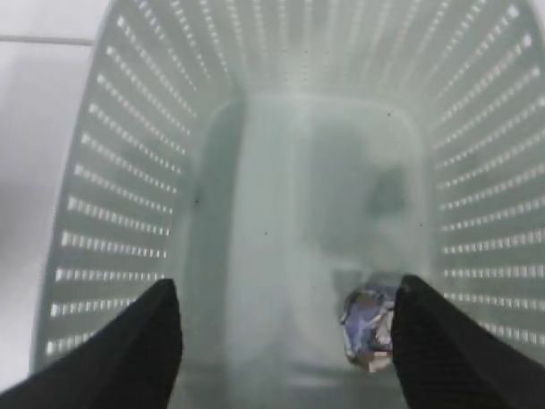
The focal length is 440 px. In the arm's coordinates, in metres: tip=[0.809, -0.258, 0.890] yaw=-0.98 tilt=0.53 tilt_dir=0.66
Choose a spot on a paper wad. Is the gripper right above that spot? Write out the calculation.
Paper wad: at (370, 328)
Going straight down, the gripper lands at: (288, 269)
Gap right in the picture ≈ 0.036 m
Gap up in the picture ≈ -0.025 m
Picture right, in the arm's axes = (cos(yaw), sin(yaw)) = (cos(-0.98), sin(-0.98)) = (0.557, -0.830)
Picture up, in the arm's axes = (-sin(yaw), cos(yaw)) = (0.830, 0.557)
Move = gap right · picture right + gap up · picture up = 0.036 · (0.557, -0.830) + (-0.025) · (0.830, 0.557) = (-0.001, -0.044) m
Target = tip + move = (0.809, -0.258) + (-0.001, -0.044) = (0.808, -0.302) m
Length of the move = √((-0.001)² + (-0.044)²) = 0.044 m
Lined up (within 0.02 m)? 0.044 ≥ 0.02, so no
